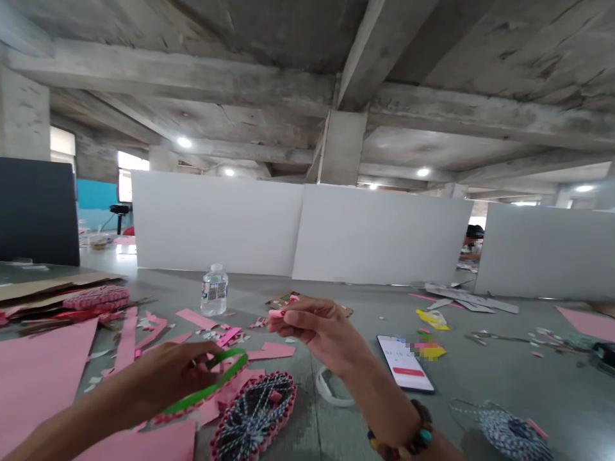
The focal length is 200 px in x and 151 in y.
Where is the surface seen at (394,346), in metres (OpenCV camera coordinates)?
(0.229, 0.405, 0.535)

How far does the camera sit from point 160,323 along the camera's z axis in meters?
0.570

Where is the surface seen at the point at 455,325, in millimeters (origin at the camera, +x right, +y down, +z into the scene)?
(508, 437, 698)

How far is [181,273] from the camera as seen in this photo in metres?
0.948

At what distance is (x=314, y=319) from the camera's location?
0.210 meters

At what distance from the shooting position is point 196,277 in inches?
35.54

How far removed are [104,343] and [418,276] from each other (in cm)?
123.8

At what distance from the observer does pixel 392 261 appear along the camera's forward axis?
1.026m

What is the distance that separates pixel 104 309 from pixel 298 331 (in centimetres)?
73.0

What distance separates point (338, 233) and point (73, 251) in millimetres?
1405

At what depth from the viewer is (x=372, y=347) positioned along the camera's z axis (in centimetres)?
52.1

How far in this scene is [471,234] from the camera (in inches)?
103.38

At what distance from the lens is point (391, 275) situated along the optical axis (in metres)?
1.053

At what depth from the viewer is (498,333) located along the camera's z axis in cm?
68.7

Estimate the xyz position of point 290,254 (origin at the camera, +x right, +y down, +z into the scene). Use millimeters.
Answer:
(-85, 158, 992)
